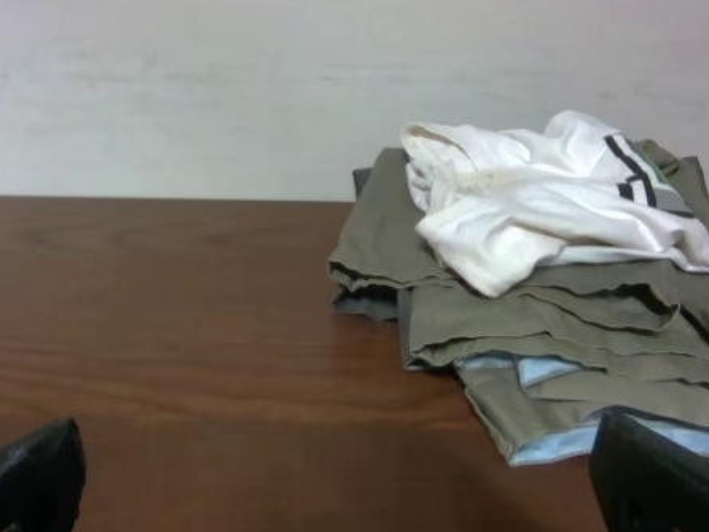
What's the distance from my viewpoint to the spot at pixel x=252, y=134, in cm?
about 58.4 centimetres
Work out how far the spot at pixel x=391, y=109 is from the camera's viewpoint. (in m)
about 0.568 metres
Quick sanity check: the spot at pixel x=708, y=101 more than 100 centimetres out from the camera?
no
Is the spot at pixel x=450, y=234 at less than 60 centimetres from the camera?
yes
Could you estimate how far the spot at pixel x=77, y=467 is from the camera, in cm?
about 9.1 centimetres
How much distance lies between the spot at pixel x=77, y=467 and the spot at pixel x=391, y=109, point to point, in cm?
about 52.8 centimetres
